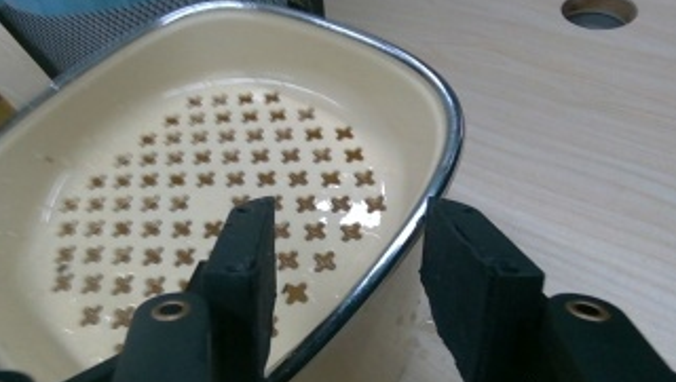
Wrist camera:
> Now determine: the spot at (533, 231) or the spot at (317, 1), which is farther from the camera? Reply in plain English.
The spot at (317, 1) is more distant.
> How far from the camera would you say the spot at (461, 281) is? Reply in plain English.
Close to 8.1 centimeters.
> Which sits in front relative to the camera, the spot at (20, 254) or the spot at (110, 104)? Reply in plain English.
It looks like the spot at (20, 254) is nearer.
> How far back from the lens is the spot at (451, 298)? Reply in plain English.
Estimated at 8.5 centimeters.
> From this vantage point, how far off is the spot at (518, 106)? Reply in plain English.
Estimated at 30.6 centimeters.
